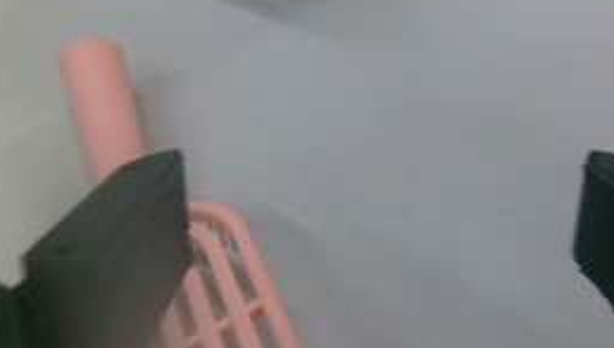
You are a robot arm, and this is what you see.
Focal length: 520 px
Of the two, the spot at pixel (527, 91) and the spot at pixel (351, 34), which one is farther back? the spot at pixel (351, 34)
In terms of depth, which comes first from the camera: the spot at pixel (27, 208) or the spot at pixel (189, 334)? the spot at pixel (189, 334)
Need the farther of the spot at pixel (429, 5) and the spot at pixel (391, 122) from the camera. the spot at pixel (429, 5)
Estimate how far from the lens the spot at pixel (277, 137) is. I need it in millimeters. 236 mm
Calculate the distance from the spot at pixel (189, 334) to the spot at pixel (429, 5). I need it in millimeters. 203 mm
